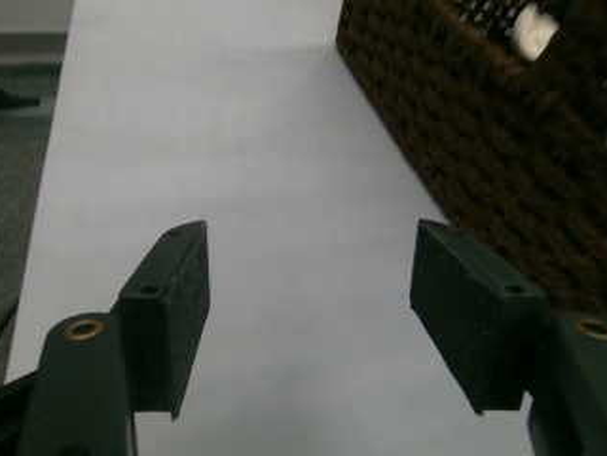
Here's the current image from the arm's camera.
Depth estimate for the spot at pixel x=232, y=67, please. (Unit: inches) No need to be exact.
11
Depth estimate for the spot at pixel x=348, y=61, please. (Unit: inches) No need to be exact.
11
Depth estimate for the spot at pixel x=162, y=177, please. (Unit: inches) No need to be exact.
8
Depth estimate for the spot at pixel x=232, y=420, please. (Unit: inches) No need to be exact.
5
Depth estimate for the spot at pixel x=602, y=221, please. (Unit: inches) No need to be exact.
6
Depth estimate for the spot at pixel x=279, y=124, please. (Unit: inches) No need to be exact.
9
